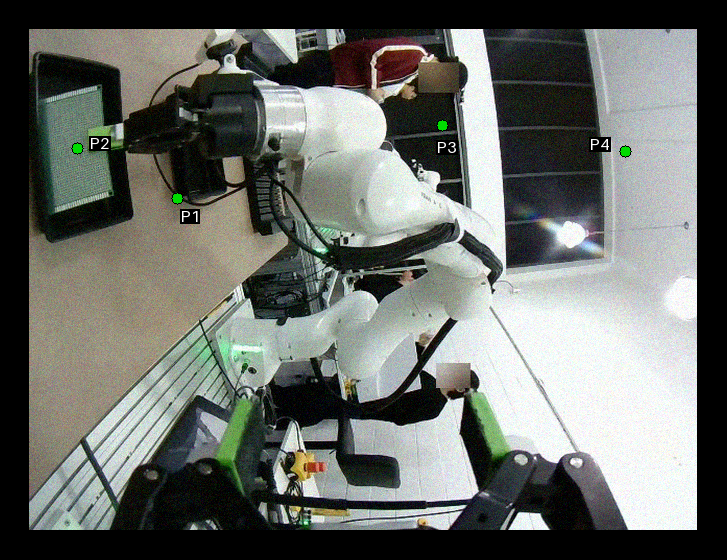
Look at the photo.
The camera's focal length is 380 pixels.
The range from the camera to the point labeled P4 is 395 cm.
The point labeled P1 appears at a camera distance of 53 cm.
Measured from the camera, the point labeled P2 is 28 cm away.
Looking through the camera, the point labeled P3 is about 470 cm away.
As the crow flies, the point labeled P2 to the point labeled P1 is 25 cm.
